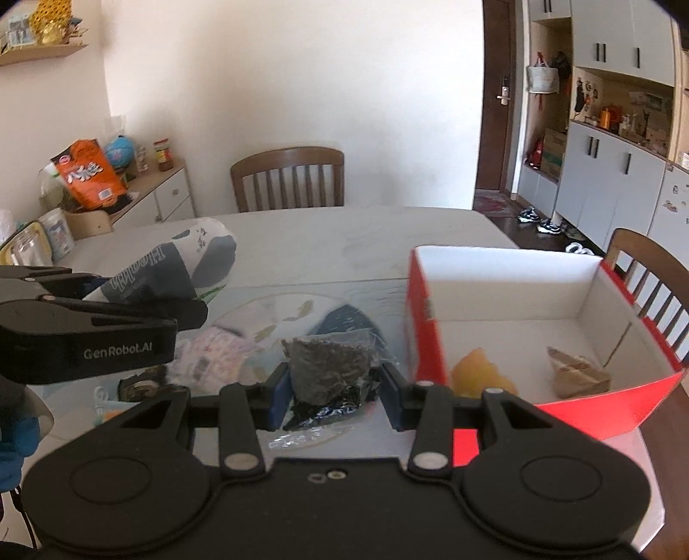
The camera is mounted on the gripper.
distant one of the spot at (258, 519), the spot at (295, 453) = spot at (295, 453)
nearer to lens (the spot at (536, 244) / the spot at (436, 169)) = spot at (436, 169)
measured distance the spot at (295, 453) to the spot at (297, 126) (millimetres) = 1208
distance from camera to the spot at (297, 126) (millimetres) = 1150
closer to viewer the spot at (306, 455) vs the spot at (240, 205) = spot at (306, 455)
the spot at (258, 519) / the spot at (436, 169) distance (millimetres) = 1427
